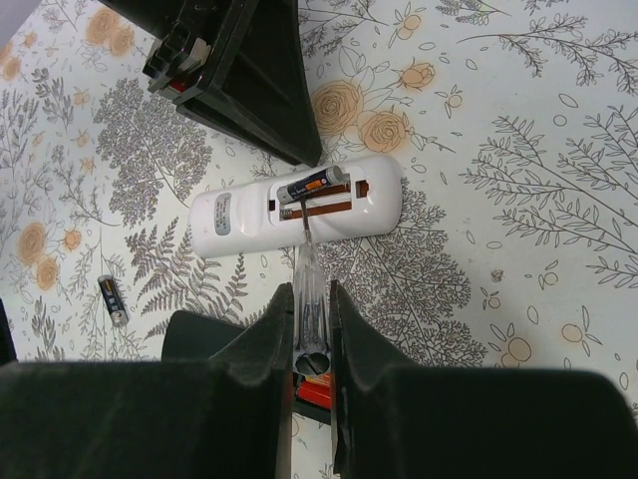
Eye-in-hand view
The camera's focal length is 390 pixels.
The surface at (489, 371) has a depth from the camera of 3.4 centimeters.
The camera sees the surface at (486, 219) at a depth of 20.5 centimeters.
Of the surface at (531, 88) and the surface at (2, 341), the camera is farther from the surface at (2, 341).
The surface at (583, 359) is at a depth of 17.7 centimeters.
